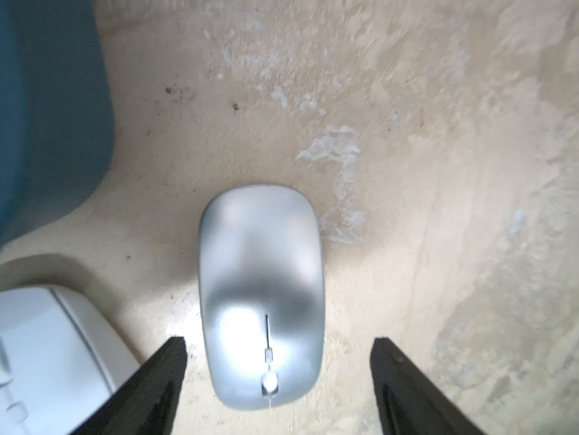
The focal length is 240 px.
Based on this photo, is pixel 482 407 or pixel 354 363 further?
pixel 482 407

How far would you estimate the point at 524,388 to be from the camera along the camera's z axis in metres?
0.183

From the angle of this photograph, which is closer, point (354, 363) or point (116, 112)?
point (116, 112)

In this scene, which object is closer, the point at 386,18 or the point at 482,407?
the point at 386,18

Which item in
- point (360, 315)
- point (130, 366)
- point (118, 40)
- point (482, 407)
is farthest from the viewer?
point (482, 407)

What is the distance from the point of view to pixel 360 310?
0.139 m

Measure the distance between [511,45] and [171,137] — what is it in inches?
6.68

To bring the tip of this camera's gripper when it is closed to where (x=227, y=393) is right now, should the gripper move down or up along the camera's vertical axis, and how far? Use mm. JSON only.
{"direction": "down", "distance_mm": 27}

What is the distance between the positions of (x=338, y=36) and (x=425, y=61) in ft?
0.146

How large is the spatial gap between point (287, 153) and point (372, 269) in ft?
0.245

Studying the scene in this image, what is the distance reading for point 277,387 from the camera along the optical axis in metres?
0.115

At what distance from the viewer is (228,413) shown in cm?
13.5

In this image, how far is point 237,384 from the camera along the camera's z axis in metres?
0.110

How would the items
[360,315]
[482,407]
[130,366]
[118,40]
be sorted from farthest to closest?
[482,407], [360,315], [130,366], [118,40]

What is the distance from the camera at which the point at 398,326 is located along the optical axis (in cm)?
14.7

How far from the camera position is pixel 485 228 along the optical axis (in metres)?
0.145

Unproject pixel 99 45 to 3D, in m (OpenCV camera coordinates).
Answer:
(-0.070, -0.059, 0.085)

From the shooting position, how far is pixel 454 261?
0.145 metres

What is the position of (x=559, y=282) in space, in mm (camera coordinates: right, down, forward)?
(177, 40, 167)

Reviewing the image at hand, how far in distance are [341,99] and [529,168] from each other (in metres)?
0.120

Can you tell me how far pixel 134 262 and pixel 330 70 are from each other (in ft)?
0.389

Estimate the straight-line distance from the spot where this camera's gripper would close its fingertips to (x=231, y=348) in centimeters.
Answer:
2.5

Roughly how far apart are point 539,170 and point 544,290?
77 millimetres

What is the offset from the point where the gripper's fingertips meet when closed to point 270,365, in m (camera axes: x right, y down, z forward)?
(-0.005, 0.015, 0.015)

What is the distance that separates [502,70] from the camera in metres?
0.125

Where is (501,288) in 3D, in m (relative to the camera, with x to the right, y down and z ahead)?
(0.132, 0.041, 0.158)

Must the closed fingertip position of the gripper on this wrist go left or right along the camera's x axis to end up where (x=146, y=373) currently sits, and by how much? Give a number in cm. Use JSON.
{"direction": "left", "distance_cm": 4.0}
